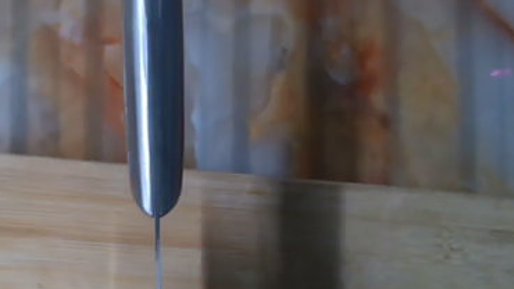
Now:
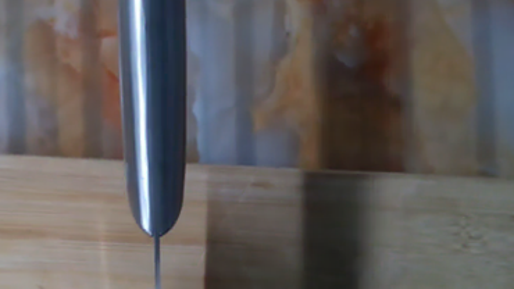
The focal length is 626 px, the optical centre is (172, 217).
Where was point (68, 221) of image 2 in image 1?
[69, 221]
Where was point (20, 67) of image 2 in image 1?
[24, 70]
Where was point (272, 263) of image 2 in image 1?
[265, 268]
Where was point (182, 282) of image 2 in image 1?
[178, 284]
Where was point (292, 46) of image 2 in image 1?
[288, 62]
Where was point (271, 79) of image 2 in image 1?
[267, 92]
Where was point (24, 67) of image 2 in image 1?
[28, 70]
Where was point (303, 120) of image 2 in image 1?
[297, 132]
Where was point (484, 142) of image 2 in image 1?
[465, 160]
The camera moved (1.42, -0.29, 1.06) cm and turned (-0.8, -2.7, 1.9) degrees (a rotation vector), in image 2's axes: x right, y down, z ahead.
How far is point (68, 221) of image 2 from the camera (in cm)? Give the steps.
Match in image 1: (69, 221)
Lens distortion: small
Without the rotation = (69, 221) rotated by (0.8, 2.7, -1.9) degrees = (99, 215)
Disparity in x = 99 - 68 = 31 px
Pixels from centre = 99 - 172 = -73 px
Depth = (focal length * move right - pixels from centre * move ahead) / disparity = (626 * 1.42 - (-73) * 1.06) / 31 = (888.92 - (-77.38)) / 31 = 966.3 / 31 = 31.2 cm
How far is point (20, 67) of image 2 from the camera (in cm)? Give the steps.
Match in image 1: (24, 70)
Lens distortion: small
Without the rotation = (24, 70) rotated by (0.8, 2.7, -1.9) degrees = (50, 67)
Disparity in x = 50 - 20 = 30 px
Pixels from centre = 50 - 172 = -122 px
Depth = (focal length * move right - pixels from centre * move ahead) / disparity = (626 * 1.42 - (-122) * 1.06) / 30 = (888.92 - (-129.32)) / 30 = 1018.24 / 30 = 33.9 cm
